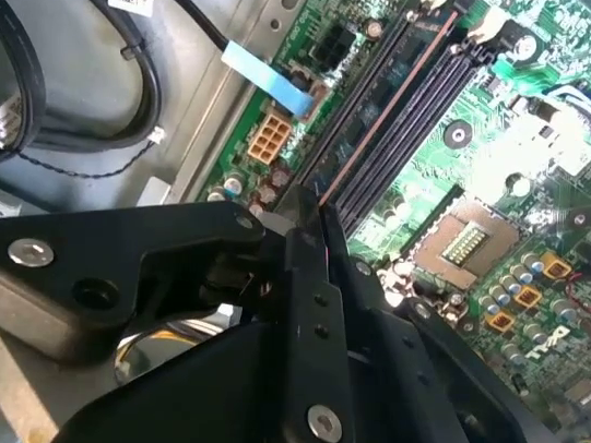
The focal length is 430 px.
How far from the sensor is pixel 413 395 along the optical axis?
2.92 inches

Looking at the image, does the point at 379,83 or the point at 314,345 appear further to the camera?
the point at 379,83

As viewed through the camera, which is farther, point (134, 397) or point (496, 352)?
point (496, 352)

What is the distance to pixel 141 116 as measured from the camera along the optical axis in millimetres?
184

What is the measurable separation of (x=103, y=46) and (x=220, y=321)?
5.67 inches

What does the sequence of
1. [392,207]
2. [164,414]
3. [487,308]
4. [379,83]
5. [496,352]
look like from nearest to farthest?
[164,414] → [379,83] → [392,207] → [487,308] → [496,352]

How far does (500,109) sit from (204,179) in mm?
127

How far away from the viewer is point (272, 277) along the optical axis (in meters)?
0.108

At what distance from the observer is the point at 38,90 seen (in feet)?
0.525

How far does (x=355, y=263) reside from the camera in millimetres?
122

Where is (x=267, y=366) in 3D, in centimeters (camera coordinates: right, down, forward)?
(-0.5, 2.7, 7.9)

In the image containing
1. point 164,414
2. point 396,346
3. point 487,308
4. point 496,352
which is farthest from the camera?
point 496,352

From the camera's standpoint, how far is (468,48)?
152 mm

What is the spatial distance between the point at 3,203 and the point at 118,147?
0.055m

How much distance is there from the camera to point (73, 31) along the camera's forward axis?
174 mm

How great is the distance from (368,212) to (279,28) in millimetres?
84

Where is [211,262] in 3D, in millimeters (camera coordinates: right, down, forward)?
(-20, 10, 101)

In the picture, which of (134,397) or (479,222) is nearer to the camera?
(134,397)

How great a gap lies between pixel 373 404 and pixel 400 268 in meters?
0.136

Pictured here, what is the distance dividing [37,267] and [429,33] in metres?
0.146

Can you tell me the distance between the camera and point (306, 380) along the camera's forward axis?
0.222 ft

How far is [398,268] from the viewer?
208mm

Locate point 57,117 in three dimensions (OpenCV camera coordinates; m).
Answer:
(-0.104, -0.046, 0.188)
